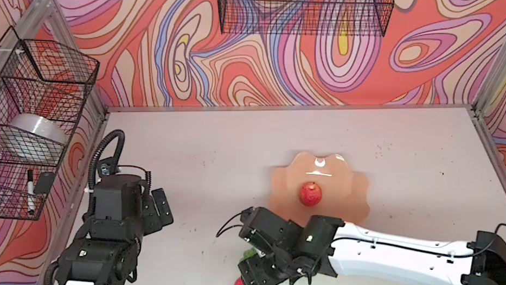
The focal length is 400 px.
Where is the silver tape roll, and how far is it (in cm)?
(36, 130), 75.1 cm
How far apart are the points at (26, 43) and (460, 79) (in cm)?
115.9
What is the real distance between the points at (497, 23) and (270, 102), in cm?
67.3
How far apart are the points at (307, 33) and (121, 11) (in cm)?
49.4
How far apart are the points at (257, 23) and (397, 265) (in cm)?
76.0
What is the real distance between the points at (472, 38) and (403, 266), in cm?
85.7
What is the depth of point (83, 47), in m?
1.100
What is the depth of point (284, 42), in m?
1.113
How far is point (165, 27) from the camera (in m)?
1.062
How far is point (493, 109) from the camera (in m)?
1.232
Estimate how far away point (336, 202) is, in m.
1.013
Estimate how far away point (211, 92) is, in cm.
122.9
